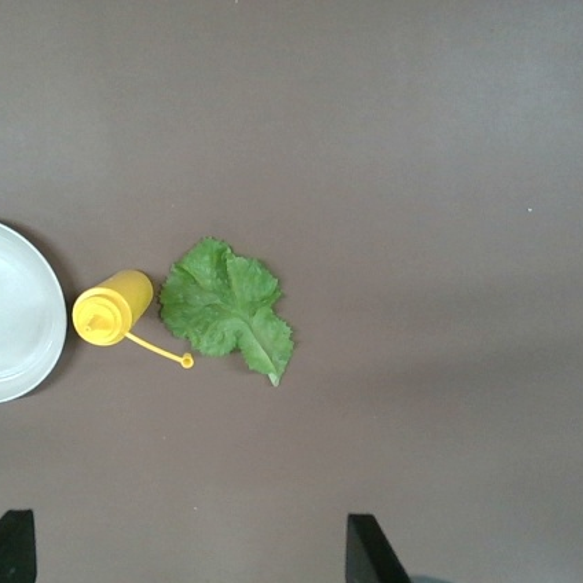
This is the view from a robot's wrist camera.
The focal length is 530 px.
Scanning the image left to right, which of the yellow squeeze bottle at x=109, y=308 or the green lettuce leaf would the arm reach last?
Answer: The green lettuce leaf
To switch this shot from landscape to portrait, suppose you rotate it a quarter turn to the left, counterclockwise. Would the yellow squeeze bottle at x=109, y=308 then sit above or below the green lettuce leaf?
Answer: Below
